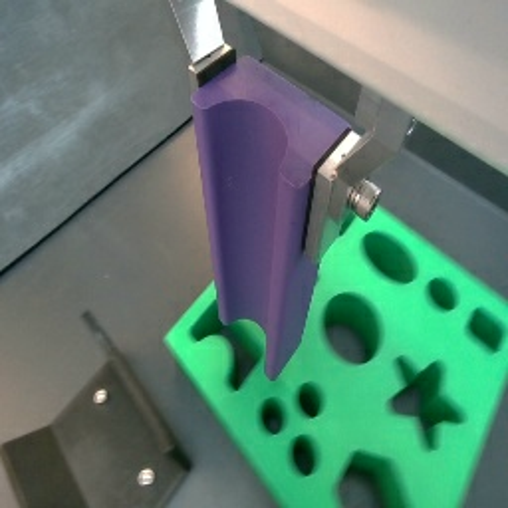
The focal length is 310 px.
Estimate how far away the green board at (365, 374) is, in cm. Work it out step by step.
True size ≈ 23.8 cm
Opposite edges: (247, 457), (486, 290)
Size in the image = sqrt((486 - 247)^2 + (457 - 290)^2) = 292 px
Distance from the camera = focal length * true size / size in the image = 310 * 23.8 / 292 = 25.3 cm
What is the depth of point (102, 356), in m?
0.319
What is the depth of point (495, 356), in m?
0.251
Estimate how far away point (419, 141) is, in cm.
41.6
